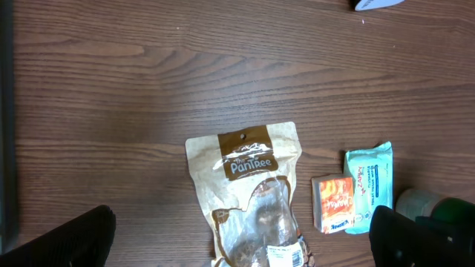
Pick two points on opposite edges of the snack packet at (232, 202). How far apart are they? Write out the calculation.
Actual size ~ 12.8 cm
Edge pixels: (200, 206), (292, 195)
Size in the image = sqrt((292 - 200)**2 + (206 - 195)**2) = 93 px
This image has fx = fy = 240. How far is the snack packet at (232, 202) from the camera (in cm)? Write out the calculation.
Depth = focal length * actual size / size in the image = 240 * 12.8 / 93 = 33.0 cm
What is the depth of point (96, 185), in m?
0.298
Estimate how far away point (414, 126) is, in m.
0.386
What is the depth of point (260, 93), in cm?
33.3
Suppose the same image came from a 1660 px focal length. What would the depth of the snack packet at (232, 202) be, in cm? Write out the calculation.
Depth = focal length * actual size / size in the image = 1660 * 12.8 / 93 = 228.5 cm
